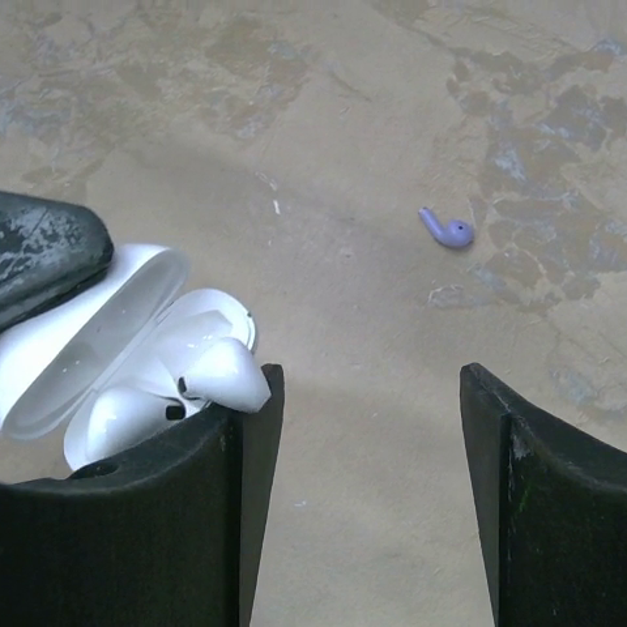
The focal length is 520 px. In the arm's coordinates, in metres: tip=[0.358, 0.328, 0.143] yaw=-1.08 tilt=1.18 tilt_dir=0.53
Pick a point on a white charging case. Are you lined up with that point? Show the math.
White charging case: pixel (119, 333)
Where the gripper would land, going straight down: (395, 419)
Error right in the picture ≈ -0.046 m
Error up in the picture ≈ -0.001 m
Picture right, in the arm's axes = (cos(yaw), sin(yaw)) = (cos(-1.08), sin(-1.08)) = (0.471, -0.882)
Picture up, in the arm's axes = (-sin(yaw), cos(yaw)) = (0.882, 0.471)
Move = error right × picture right + error up × picture up = -0.046 × (0.471, -0.882) + (-0.001) × (0.882, 0.471) = (-0.023, 0.040) m
Target = tip + move = (0.358, 0.328) + (-0.023, 0.040) = (0.335, 0.368) m
Length of the move = √((-0.023)² + 0.040²) = 0.046 m
Lined up (within 0.02 m)? 0.046 ≥ 0.02, so no
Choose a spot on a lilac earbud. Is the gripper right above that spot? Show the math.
Lilac earbud: pixel (459, 234)
Where the gripper would land, going straight down: (395, 419)
Error right in the picture ≈ 0.037 m
Error up in the picture ≈ 0.097 m
Picture right, in the arm's axes = (cos(yaw), sin(yaw)) = (cos(-1.08), sin(-1.08)) = (0.471, -0.882)
Picture up, in the arm's axes = (-sin(yaw), cos(yaw)) = (0.882, 0.471)
Move = error right × picture right + error up × picture up = 0.037 × (0.471, -0.882) + 0.097 × (0.882, 0.471) = (0.103, 0.013) m
Target = tip + move = (0.358, 0.328) + (0.103, 0.013) = (0.461, 0.341) m
Length of the move = √(0.103² + 0.013²) = 0.104 m
Lined up (within 0.02 m)? 0.104 ≥ 0.02, so no
